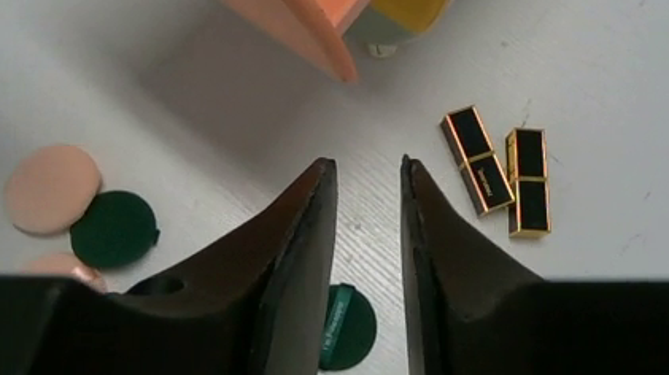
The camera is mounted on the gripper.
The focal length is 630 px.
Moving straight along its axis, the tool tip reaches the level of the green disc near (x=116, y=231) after 0.104 meters.
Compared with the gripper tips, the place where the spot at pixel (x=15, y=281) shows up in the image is lower.
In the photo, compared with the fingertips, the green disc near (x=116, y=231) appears lower.
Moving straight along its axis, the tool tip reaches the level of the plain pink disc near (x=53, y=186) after 0.127 meters.
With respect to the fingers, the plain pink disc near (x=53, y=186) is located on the left.
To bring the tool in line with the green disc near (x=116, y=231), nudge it left.
